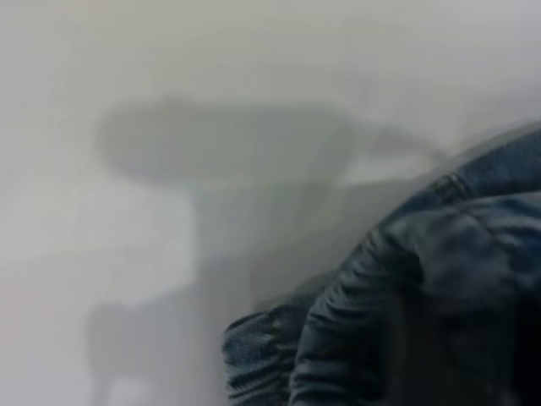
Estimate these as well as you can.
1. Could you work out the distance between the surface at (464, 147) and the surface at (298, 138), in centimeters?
7 centimeters
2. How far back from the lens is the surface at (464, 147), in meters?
0.20 meters
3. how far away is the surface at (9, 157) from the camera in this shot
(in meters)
0.18 meters
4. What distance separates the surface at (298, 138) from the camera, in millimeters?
195 millimeters
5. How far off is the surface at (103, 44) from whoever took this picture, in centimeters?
19 centimeters
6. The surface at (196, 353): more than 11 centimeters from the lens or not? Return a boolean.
True
